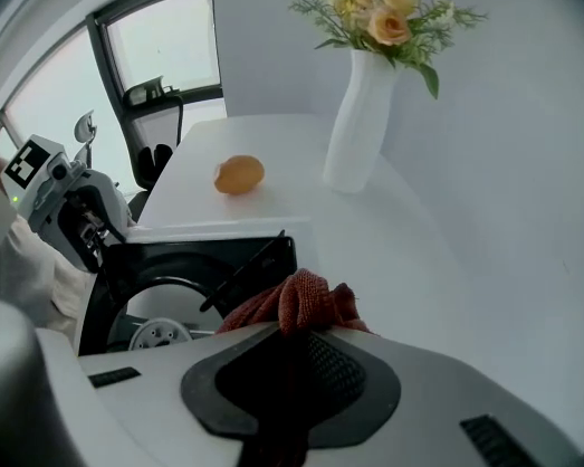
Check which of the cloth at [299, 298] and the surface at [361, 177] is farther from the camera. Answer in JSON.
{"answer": "surface at [361, 177]"}
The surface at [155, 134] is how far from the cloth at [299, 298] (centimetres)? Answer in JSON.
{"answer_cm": 168.7}
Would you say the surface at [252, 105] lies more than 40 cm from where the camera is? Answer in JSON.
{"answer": true}
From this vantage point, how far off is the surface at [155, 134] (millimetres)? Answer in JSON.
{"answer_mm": 1039}
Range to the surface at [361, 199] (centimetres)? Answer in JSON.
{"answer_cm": 31.9}
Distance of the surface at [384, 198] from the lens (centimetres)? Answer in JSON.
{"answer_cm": 32.9}
